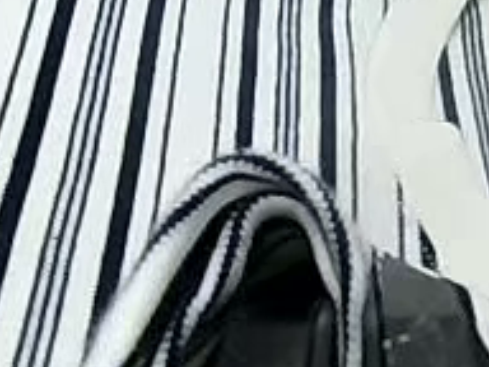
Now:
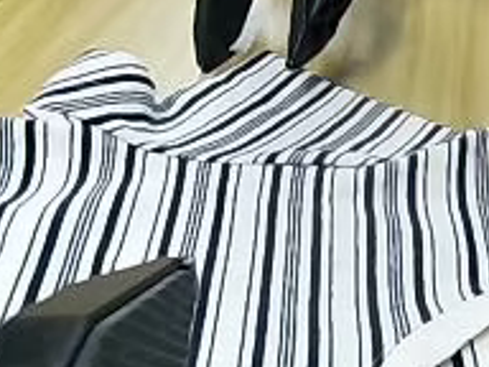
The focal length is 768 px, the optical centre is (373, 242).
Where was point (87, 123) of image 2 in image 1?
out of view
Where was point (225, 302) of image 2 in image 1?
out of view
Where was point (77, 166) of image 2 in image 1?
out of view
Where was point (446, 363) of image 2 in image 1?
out of view
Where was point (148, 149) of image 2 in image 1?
out of view
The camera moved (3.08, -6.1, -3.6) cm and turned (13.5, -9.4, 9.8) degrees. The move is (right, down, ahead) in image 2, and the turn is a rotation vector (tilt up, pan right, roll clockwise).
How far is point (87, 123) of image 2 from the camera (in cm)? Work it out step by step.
Same point in image 1: out of view, so can't triangulate
Estimated depth ≈ 29.6 cm
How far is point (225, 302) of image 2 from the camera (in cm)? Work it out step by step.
Same point in image 1: out of view, so can't triangulate
Estimated depth ≈ 24.4 cm
